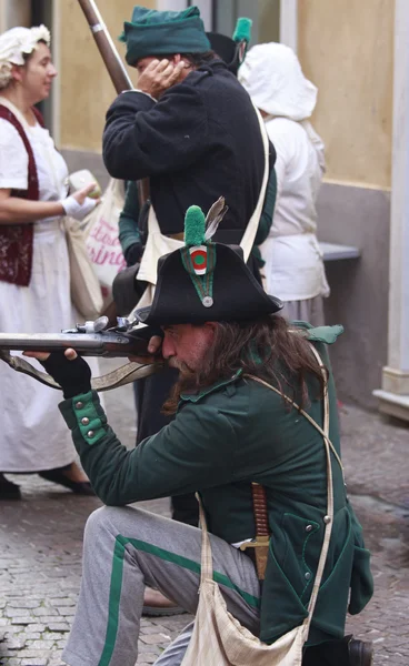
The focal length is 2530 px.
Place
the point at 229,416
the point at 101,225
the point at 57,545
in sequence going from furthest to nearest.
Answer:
the point at 101,225, the point at 57,545, the point at 229,416

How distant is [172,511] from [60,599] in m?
0.56

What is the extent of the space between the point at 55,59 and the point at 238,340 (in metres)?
16.4

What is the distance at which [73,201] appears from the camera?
10.7m

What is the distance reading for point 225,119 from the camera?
27.8ft

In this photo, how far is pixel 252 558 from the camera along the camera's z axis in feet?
20.7

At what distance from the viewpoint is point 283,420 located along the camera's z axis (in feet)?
20.0

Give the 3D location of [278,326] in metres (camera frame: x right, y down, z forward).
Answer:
(0.18, -0.02, 6.23)

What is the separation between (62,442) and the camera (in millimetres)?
11079

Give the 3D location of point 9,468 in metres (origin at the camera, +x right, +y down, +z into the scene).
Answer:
(-0.84, 0.58, 10.83)

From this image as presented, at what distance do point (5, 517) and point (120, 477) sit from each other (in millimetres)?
4347

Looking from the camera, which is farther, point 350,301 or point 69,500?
point 350,301

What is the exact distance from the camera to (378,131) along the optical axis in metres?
13.9

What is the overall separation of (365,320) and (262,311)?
8219mm

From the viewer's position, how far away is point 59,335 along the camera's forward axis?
20.3 feet

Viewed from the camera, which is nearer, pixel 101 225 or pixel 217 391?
pixel 217 391

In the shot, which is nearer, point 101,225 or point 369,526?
point 369,526

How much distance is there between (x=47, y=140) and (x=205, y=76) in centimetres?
255

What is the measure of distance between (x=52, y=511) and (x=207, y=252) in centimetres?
486

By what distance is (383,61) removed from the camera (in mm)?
13682

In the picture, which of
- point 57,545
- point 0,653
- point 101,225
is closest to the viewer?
point 0,653

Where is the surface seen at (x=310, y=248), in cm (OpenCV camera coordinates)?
(50, -40, 1186)

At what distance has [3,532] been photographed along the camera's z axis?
10.1 metres
